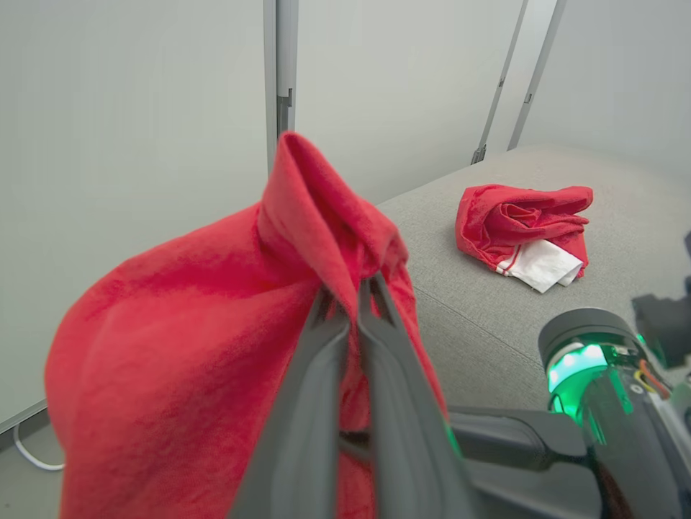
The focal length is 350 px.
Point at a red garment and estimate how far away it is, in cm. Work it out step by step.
Position in the image: (510, 217)
Edges: (455, 223), (582, 232)
Span in the image = √((582 − 455)² + (232 − 223)²) = 127 px
True span ≈ 17.6 cm
Depth = focal length × true span / span in the image = 350 × 17.6 / 127 = 48.5 cm
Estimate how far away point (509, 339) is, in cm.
40.8
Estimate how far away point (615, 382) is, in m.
0.12
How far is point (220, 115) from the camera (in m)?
0.59
